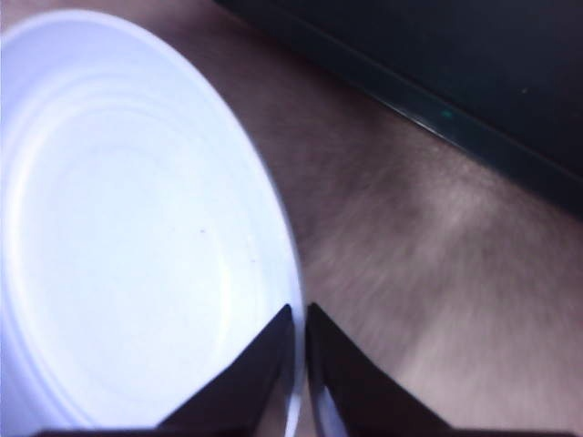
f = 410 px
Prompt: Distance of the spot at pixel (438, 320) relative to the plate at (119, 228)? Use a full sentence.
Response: The Euclidean distance from the plate at (119, 228) to the spot at pixel (438, 320) measures 12 cm.

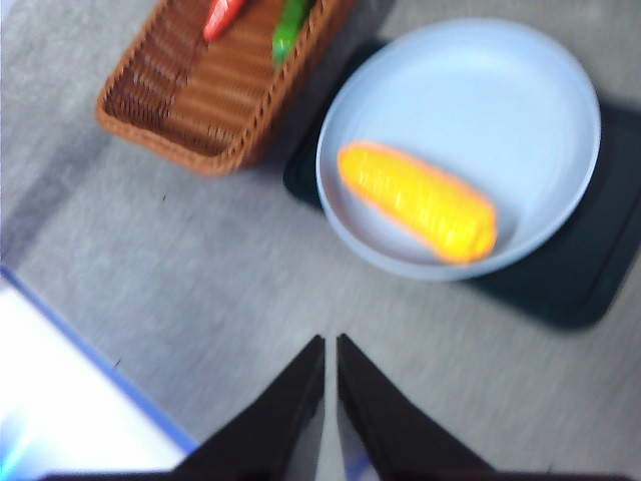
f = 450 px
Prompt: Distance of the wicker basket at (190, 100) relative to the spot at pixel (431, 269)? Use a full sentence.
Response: The Euclidean distance from the spot at pixel (431, 269) to the wicker basket at (190, 100) measures 32 cm.

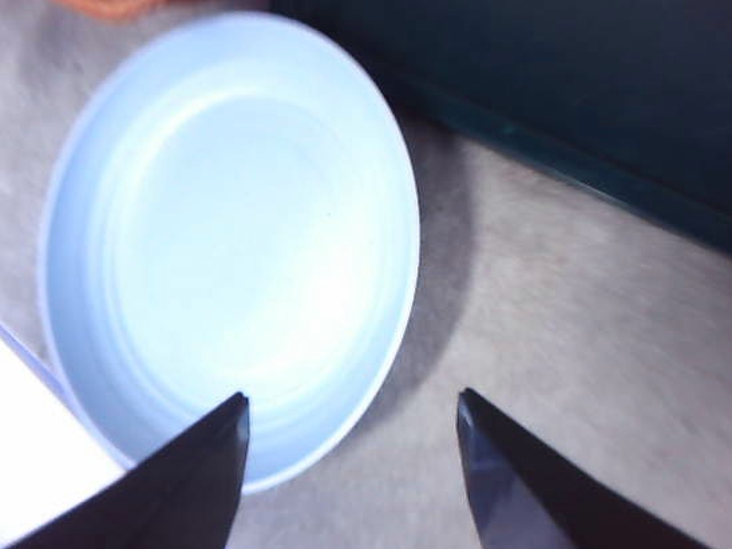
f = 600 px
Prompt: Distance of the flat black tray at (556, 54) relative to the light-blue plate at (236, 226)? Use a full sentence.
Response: The Euclidean distance from the light-blue plate at (236, 226) to the flat black tray at (556, 54) measures 15 cm.

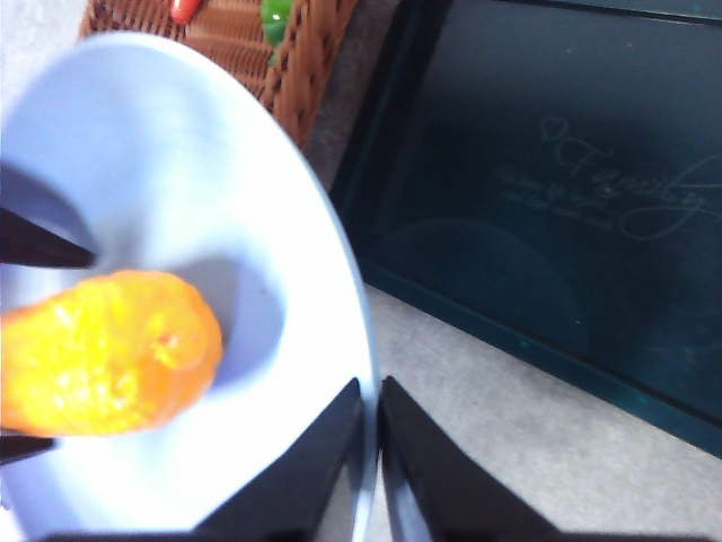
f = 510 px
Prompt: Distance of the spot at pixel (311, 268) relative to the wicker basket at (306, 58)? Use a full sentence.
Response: The Euclidean distance from the wicker basket at (306, 58) to the spot at pixel (311, 268) measures 16 cm.

